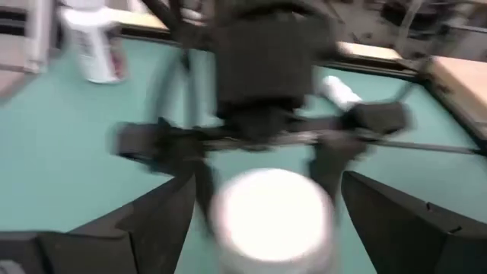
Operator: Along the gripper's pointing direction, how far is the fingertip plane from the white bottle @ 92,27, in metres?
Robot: approximately 0.259 metres
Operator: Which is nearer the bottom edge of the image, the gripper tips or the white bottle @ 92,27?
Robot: the gripper tips
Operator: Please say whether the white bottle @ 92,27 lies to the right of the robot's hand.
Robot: no
